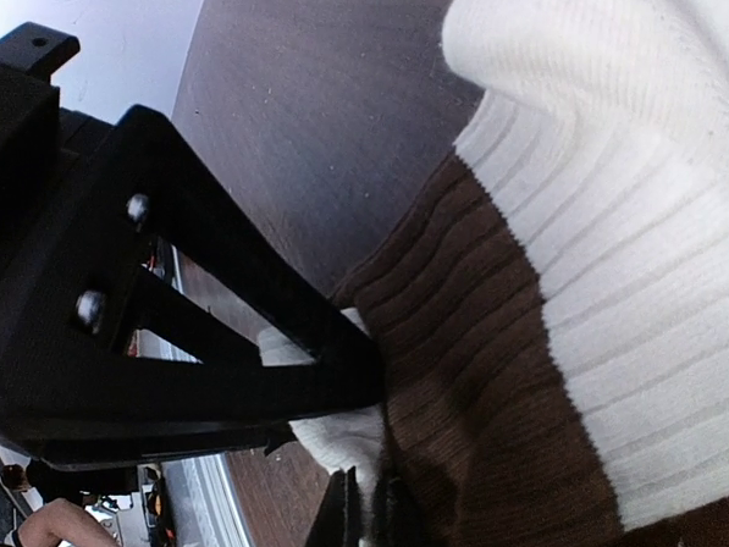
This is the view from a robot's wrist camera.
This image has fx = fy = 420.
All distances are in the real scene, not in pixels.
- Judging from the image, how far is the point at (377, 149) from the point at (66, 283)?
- ~8.0cm
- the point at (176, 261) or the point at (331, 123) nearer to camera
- The point at (331, 123)
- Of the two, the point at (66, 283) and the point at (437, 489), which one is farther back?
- The point at (437, 489)
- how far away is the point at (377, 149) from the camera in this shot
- ~10.6cm
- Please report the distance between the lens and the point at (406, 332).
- ~9.4cm
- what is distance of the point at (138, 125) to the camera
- ~7.1cm
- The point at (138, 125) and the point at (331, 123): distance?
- ~6.8cm
